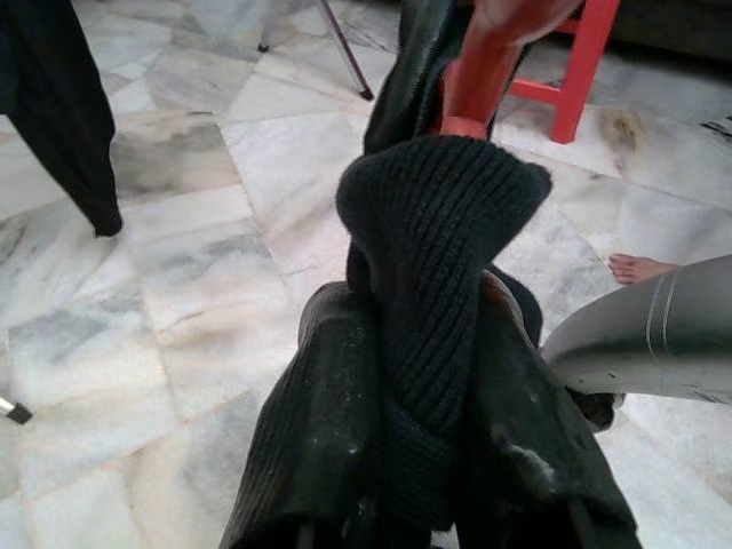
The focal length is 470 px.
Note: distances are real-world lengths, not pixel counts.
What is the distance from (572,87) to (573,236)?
34.7 cm

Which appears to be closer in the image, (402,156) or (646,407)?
(402,156)

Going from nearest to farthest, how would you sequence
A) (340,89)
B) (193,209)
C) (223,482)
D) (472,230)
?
(472,230) → (223,482) → (193,209) → (340,89)

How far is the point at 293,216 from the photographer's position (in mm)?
1028

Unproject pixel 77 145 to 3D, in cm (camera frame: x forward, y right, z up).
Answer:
(81.2, -52.5, 23.0)

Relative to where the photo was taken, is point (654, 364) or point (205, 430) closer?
point (654, 364)

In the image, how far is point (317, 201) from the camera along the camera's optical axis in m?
1.050

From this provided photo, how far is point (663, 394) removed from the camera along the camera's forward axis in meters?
0.349

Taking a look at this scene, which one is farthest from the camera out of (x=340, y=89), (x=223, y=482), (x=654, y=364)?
(x=340, y=89)

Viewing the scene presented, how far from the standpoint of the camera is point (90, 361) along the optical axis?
0.847m

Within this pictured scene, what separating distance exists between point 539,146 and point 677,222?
0.355m

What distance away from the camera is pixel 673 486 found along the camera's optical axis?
726mm

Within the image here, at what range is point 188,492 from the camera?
0.736 meters

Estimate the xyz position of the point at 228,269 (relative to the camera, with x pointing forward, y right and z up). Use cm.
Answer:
(95.3, -29.7, 1.1)

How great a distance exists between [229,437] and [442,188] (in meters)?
0.816

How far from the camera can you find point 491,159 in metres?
0.061

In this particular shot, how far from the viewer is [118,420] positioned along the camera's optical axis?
792mm

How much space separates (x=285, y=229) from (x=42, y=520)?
0.652 meters

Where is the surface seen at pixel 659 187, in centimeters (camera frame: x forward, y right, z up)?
(106.3, 67.2, 20.5)

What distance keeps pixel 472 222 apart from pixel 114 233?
1058 millimetres

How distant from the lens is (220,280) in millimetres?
938

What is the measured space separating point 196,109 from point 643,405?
1.226 m
